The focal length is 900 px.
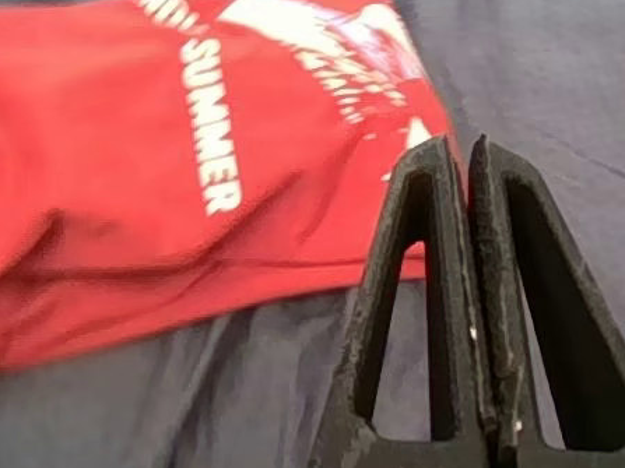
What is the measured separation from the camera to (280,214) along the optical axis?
0.281m

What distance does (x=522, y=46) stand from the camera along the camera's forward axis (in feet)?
1.281

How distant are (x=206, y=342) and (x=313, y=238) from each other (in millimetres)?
51

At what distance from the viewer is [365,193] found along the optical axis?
281mm

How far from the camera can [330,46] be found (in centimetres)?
29.6

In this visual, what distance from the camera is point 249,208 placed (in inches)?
10.91

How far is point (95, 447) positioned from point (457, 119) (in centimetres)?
18.6

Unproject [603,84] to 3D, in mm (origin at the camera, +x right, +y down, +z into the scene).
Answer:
(124, -64, 369)

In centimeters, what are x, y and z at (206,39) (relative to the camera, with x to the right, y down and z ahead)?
(-3.5, -6.5, 29.8)

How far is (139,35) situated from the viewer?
309 millimetres

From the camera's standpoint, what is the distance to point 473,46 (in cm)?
39.2

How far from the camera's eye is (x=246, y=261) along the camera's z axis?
285 millimetres

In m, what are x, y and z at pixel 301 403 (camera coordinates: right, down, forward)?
(-0.003, 0.054, 0.290)

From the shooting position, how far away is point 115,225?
27.9 centimetres

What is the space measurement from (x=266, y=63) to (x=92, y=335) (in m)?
0.105

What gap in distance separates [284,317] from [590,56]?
0.620 feet
